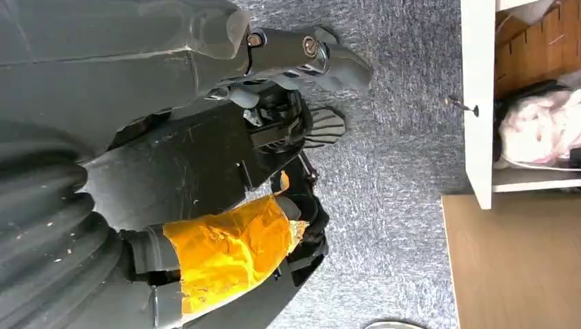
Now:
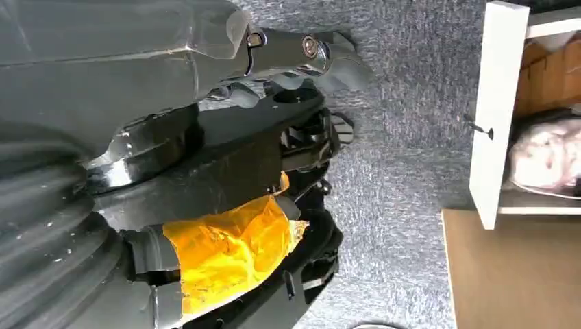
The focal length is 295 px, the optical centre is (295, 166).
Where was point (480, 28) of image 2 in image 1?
[457, 9]
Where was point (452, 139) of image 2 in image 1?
[443, 123]
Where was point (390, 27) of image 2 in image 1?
[370, 17]
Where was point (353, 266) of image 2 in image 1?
[360, 262]
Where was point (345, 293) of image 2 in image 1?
[354, 290]
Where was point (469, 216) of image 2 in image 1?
[468, 200]
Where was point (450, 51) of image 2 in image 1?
[430, 35]
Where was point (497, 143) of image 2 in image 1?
[483, 120]
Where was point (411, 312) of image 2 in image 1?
[423, 306]
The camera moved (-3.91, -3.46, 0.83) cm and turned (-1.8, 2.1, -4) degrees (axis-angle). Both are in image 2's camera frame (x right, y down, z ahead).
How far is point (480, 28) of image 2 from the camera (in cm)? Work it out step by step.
In image 1: (457, 9)
Lens distortion: small
Without the rotation = (457, 9) rotated by (1.8, -2.1, 4) degrees = (456, 12)
Disparity in x = 456 - 480 = -24 px
Pixels from centre = 456 - 295 = 161 px
Depth = (focal length · move right - pixels from centre · move ahead) / disparity = (295 · (-3.91) - 161 · 0.83) / (-24) = (-1153.45 - 133.63) / (-24) = -1287.08 / (-24) = 53.6 cm
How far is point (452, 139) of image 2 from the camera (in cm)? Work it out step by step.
In image 1: (443, 123)
Lens distortion: small
Without the rotation = (443, 123) rotated by (1.8, -2.1, 4) degrees = (433, 124)
Disparity in x = 433 - 452 = -19 px
Pixels from centre = 433 - 295 = 138 px
Depth = (focal length · move right - pixels from centre · move ahead) / disparity = (295 · (-3.91) - 138 · 0.83) / (-19) = (-1153.45 - 114.54) / (-19) = -1267.99 / (-19) = 66.7 cm
